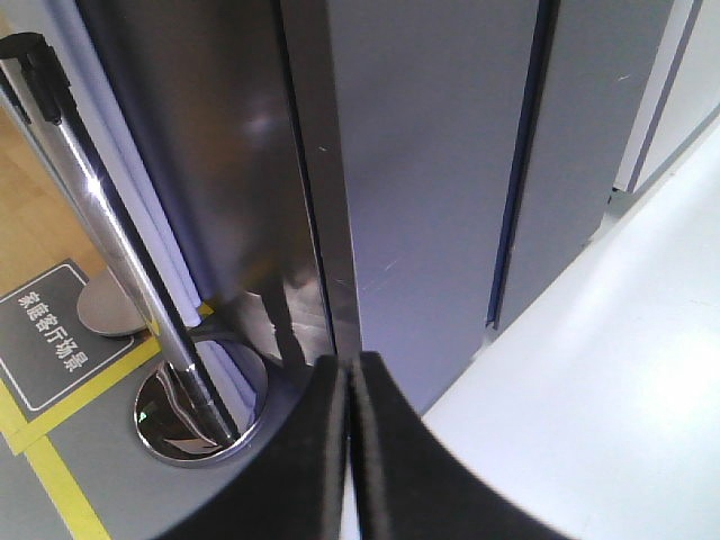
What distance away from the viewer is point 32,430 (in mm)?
1306

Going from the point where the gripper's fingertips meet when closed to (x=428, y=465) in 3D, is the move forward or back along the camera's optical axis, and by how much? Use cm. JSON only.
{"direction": "back", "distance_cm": 4.6}

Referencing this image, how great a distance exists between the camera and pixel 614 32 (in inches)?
36.53

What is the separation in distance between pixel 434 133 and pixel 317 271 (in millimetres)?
246

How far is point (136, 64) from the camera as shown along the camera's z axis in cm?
82.4

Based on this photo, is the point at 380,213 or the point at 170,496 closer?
the point at 380,213

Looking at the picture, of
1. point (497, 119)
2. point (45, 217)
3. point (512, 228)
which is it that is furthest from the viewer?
point (45, 217)

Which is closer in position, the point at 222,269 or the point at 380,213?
the point at 380,213

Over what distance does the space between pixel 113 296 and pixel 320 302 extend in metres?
0.885

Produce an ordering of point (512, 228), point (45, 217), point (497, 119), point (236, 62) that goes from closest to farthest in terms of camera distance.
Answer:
point (236, 62) < point (497, 119) < point (512, 228) < point (45, 217)

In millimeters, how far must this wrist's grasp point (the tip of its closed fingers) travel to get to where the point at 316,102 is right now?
462

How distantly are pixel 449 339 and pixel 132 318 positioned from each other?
83.1 centimetres

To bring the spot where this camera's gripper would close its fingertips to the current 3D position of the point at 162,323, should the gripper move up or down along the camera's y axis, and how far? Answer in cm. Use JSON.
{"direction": "down", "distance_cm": 10.9}

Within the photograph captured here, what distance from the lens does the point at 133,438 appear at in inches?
49.68

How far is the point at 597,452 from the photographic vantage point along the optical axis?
1.129 metres

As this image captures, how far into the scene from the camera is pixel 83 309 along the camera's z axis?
148.1 cm

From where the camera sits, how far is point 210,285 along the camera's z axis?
1.288 meters

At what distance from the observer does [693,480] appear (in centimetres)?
107.0

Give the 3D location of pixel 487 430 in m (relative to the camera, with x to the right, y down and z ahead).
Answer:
(0.297, 0.387, 1.191)

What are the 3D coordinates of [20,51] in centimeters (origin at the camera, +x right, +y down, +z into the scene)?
(-37.5, -22.7, 64.0)

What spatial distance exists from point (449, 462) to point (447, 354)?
1.084 m

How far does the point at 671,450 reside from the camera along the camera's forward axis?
3.655 feet

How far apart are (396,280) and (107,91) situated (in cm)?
59.0

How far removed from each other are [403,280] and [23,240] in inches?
55.64

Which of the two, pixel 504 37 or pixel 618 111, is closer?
pixel 504 37

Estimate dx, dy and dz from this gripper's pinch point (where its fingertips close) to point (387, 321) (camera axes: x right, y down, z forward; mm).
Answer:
(61, 82, 732)

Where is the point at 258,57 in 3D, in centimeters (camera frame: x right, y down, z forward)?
(-9.2, -19.5, 57.0)
